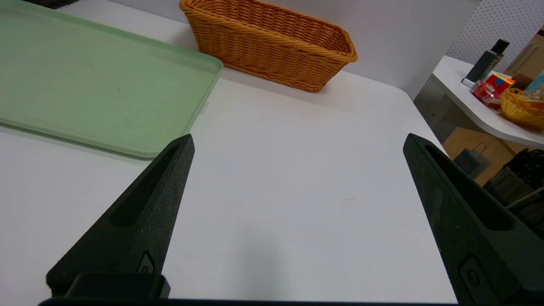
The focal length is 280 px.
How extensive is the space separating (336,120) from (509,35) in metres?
1.211

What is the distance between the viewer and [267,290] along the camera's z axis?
0.211 meters

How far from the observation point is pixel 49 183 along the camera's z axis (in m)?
0.230

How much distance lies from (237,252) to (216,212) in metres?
0.043

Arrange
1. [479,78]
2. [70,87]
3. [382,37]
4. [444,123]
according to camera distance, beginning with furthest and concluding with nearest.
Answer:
[444,123] → [479,78] → [382,37] → [70,87]

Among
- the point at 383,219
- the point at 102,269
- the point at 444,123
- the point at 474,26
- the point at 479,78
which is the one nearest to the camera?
the point at 102,269

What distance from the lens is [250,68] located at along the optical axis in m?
0.477

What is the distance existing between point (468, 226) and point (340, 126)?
0.364 meters

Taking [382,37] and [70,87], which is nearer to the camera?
[70,87]

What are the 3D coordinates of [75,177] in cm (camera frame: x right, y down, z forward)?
(-17.5, 1.9, 24.1)

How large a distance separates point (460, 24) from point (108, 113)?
657 mm

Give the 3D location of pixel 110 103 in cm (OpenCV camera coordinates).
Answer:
(-19.4, -6.2, 32.5)

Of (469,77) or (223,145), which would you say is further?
(469,77)

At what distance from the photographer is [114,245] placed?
0.065 meters

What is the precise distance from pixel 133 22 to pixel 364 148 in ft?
1.584

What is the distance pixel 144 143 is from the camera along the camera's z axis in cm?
29.1

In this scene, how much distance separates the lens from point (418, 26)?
56.5 cm

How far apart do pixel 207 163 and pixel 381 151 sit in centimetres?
25.8

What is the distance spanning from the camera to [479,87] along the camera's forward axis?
0.748 m

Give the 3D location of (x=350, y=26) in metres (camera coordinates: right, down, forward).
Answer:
(0.160, -0.269, 0.576)

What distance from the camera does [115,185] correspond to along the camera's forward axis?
9.70 inches

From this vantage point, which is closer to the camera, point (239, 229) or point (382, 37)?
point (239, 229)

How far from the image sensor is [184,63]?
44.9 cm
